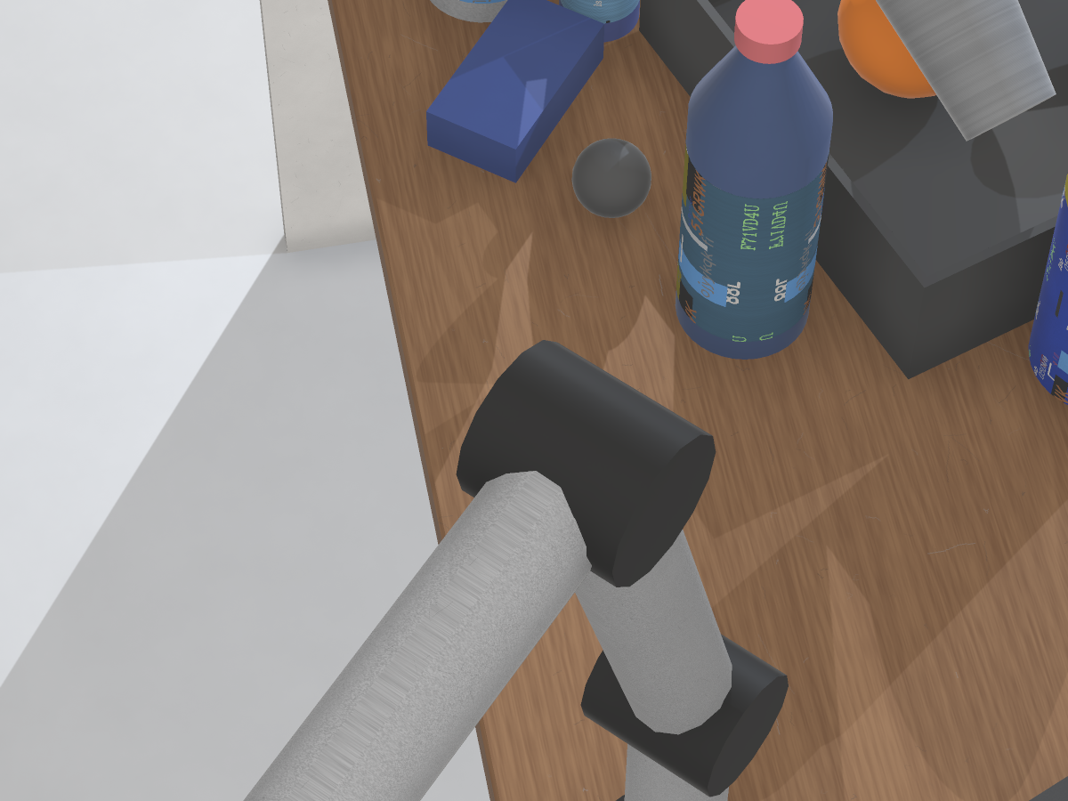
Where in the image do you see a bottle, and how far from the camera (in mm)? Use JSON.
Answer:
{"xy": [753, 190], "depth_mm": 1418}

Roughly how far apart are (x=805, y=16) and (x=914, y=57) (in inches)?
5.54

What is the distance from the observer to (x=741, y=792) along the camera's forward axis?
139.1cm

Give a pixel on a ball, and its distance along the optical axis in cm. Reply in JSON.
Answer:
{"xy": [611, 178], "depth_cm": 154.6}

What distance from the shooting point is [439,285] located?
155.3 cm

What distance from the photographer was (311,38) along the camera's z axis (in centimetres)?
237.2

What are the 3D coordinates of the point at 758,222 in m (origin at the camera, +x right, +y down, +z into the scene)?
(0.104, -0.082, 1.437)

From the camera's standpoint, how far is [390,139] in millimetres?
1606

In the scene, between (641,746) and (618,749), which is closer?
(641,746)

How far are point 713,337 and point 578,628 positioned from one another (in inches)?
6.76

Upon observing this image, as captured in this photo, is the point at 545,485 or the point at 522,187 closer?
the point at 545,485

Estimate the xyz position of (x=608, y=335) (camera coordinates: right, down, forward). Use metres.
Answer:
(0.037, -0.032, 1.535)

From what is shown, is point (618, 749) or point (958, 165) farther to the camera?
point (958, 165)

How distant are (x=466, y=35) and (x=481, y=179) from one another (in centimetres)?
9.8

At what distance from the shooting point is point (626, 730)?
1209 mm

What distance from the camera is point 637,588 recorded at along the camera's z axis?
1.032m

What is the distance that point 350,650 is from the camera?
2.366 meters

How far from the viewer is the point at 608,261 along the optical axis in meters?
1.562

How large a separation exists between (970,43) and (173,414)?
3.696ft
